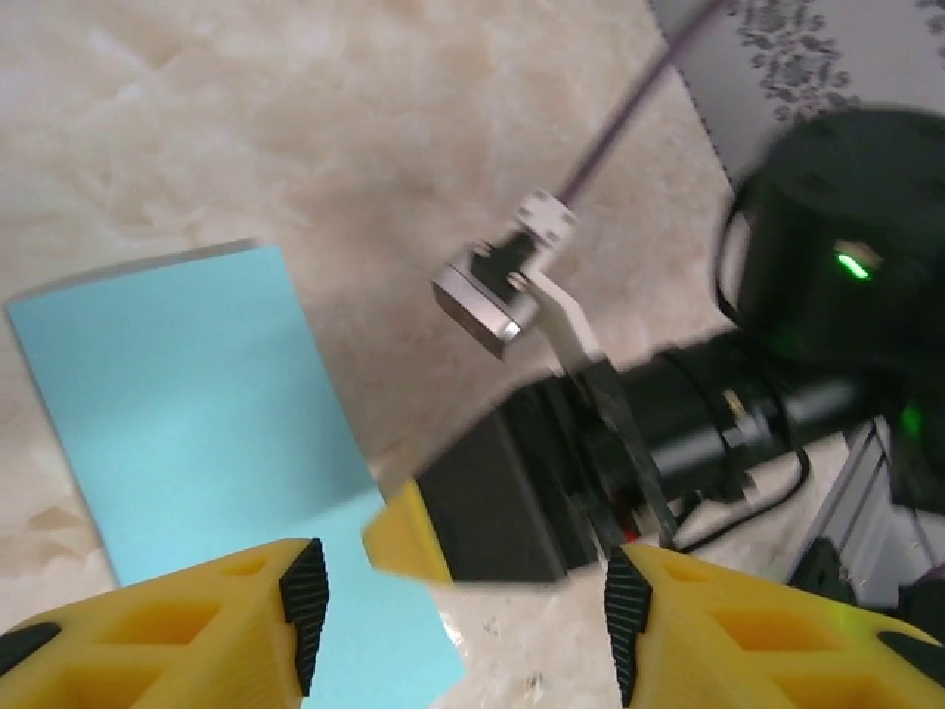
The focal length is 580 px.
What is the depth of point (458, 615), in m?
0.270
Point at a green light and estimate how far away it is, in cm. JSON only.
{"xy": [845, 259], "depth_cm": 15.3}
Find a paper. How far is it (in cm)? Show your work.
Location: (201, 427)
Edges: (110, 553), (354, 444)
Size in pixels = √((354 - 110)² + (553 - 444)²) = 267 px
Physical size ≈ 10.0 cm
Distance from the camera = focal length × physical size / size in pixels = 580 × 10.0 / 267 = 21.7 cm
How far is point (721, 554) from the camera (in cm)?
40.8
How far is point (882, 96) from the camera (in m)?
0.537
